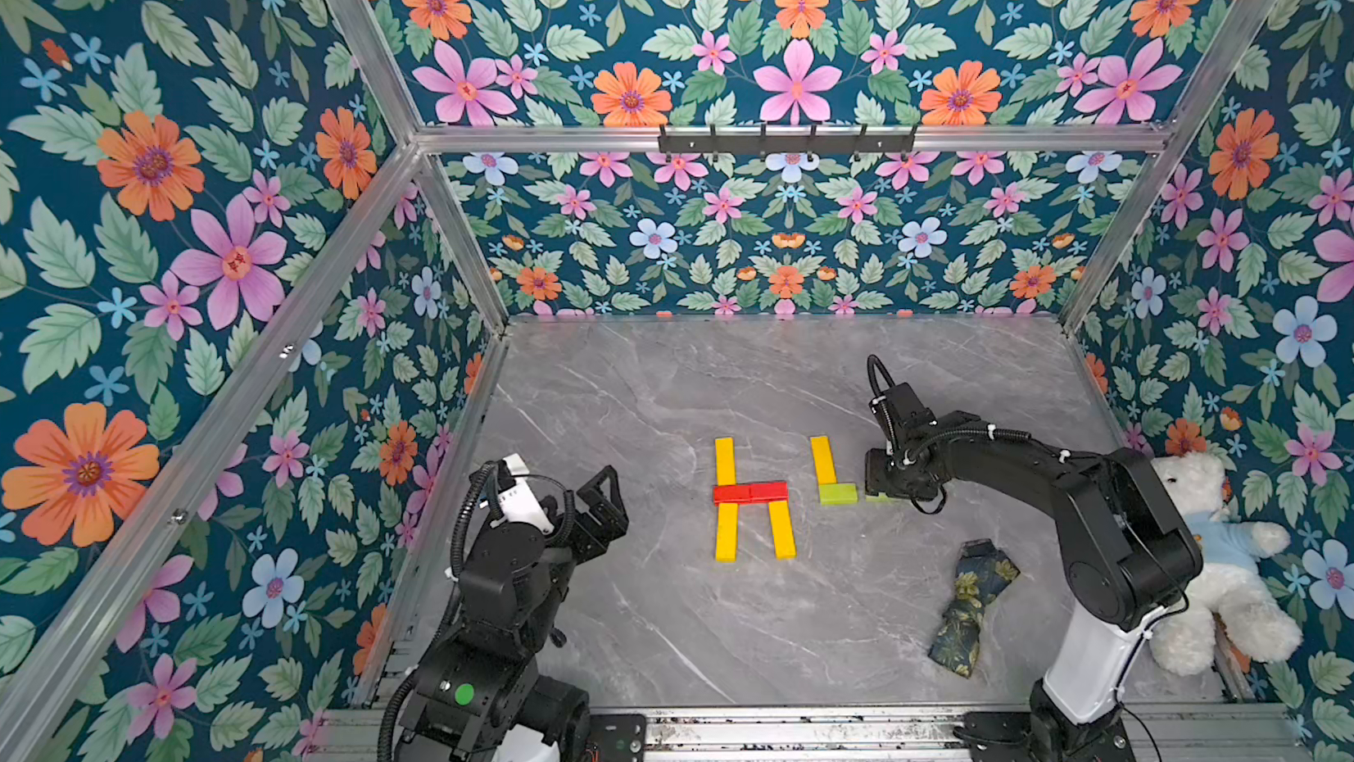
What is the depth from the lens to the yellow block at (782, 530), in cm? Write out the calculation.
Opposite edges: (775, 500), (788, 560)
Real size ≈ 9.2 cm
Apparent size = √((788 - 775)² + (560 - 500)²) = 61 px
Focal length ≈ 600 px
Depth = focal length × real size / apparent size = 600 × 9.2 / 61 = 90.5 cm
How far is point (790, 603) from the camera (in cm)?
87.1
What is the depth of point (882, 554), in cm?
92.0
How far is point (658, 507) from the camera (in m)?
0.967
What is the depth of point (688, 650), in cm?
83.2
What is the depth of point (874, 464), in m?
0.887
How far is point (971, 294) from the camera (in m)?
1.231
